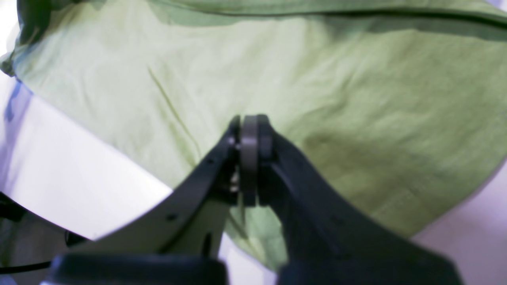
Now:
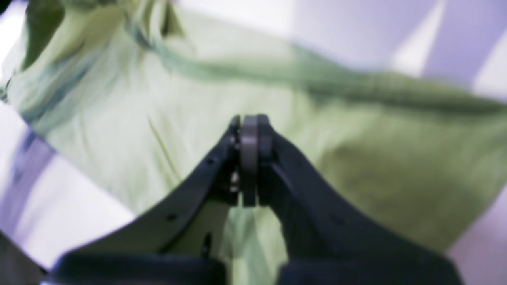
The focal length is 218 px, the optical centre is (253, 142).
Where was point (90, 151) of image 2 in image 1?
[93, 109]
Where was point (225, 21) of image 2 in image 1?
out of view
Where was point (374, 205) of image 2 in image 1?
[402, 142]
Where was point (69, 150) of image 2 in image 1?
[71, 107]
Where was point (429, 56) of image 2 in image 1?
out of view
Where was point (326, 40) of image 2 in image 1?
out of view
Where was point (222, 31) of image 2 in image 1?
out of view
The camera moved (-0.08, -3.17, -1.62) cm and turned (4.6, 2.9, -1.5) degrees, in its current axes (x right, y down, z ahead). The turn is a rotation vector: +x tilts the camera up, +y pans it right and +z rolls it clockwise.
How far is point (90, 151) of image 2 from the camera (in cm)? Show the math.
In image 1: (93, 109)
Lens distortion: small
With the camera's turn undone = (93, 109) rotated by (-4.6, -2.9, 1.5) degrees = (78, 121)
Disparity in y = 121 - 151 = -30 px
Pixels from centre = 121 - 142 = -21 px
Depth = (focal length · move down - pixels from centre · move ahead) / disparity = (218 · (-3.17) - (-21) · (-1.62)) / (-30) = (-691.06 - 34.02) / (-30) = -725.08 / (-30) = 24.2 cm
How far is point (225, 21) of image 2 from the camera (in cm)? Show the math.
In image 1: out of view, so can't triangulate
Estimated depth ≈ 22.1 cm
